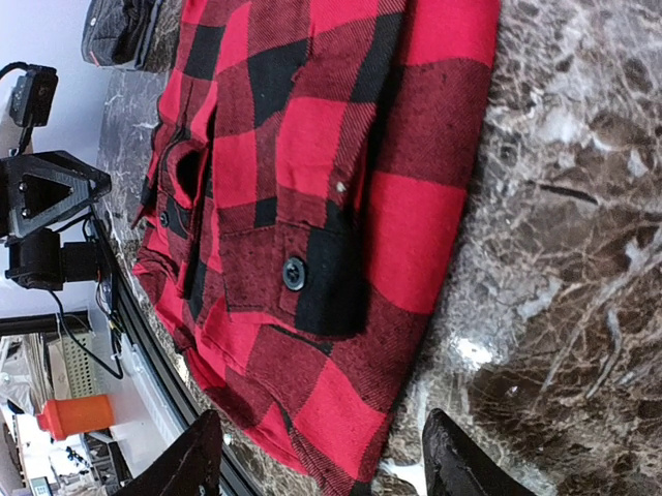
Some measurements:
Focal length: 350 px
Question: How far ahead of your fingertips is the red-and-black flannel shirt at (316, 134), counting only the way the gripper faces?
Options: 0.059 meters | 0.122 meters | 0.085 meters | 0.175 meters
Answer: 0.059 meters

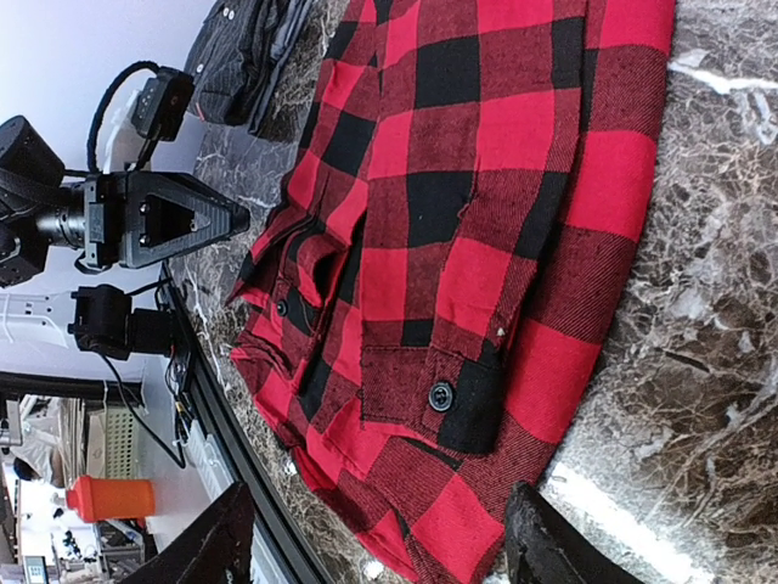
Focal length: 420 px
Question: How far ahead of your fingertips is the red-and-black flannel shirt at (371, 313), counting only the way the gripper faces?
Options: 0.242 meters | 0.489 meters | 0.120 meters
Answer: 0.120 meters

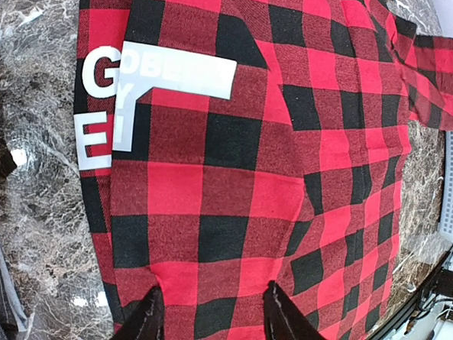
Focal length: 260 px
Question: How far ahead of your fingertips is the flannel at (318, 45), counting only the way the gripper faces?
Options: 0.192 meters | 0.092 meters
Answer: 0.192 meters

